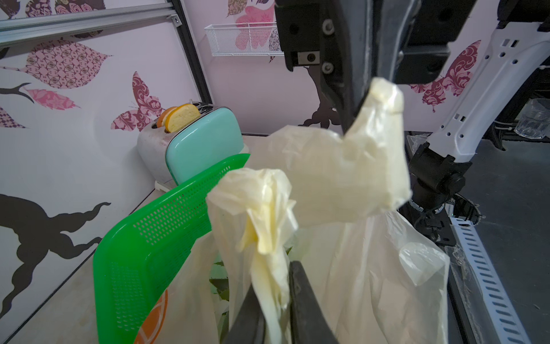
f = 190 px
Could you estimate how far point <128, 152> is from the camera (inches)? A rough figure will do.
23

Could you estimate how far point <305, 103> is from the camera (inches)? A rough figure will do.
29

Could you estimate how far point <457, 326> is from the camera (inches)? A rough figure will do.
12

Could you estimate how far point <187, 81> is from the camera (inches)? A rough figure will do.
30

